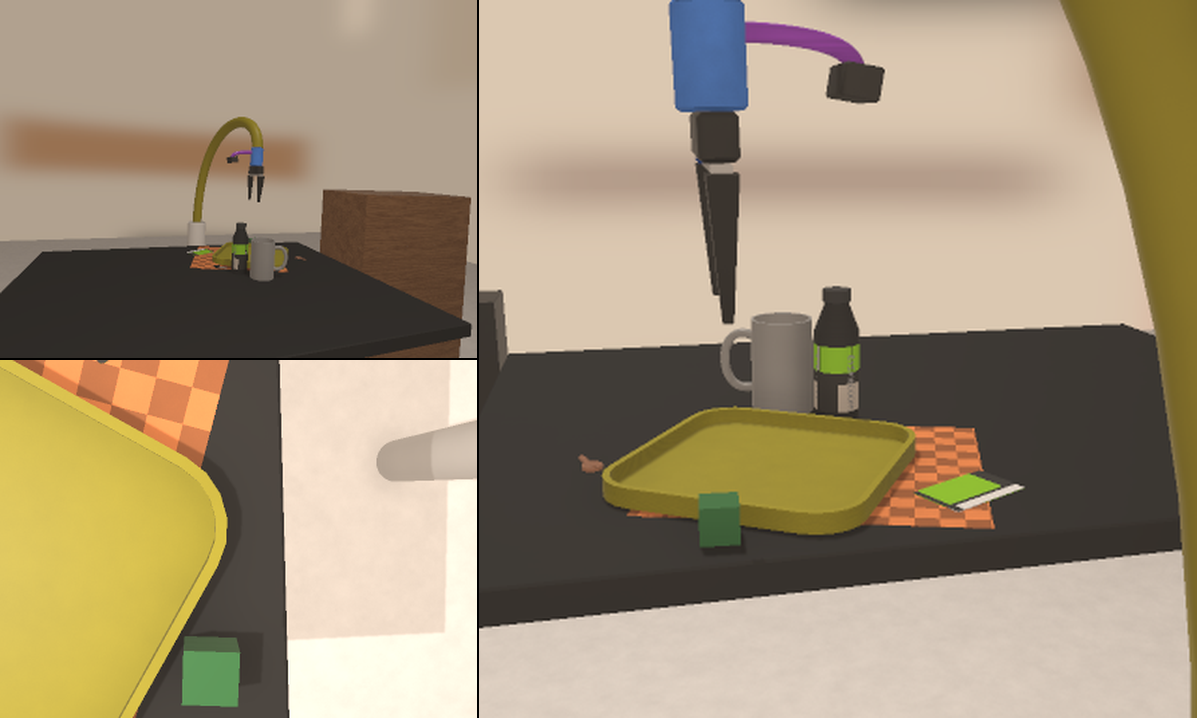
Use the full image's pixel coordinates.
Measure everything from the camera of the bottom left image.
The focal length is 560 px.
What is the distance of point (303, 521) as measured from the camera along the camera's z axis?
128.3 centimetres

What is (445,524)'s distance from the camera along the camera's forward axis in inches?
51.47

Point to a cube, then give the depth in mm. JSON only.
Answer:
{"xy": [211, 672], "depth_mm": 299}

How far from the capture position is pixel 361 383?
126.6 centimetres

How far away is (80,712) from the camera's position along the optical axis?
12.74 inches

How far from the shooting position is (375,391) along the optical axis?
49.98 inches

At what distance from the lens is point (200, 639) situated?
1.056 feet

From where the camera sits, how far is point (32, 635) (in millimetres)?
318

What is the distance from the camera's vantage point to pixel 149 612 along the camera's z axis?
0.32 metres
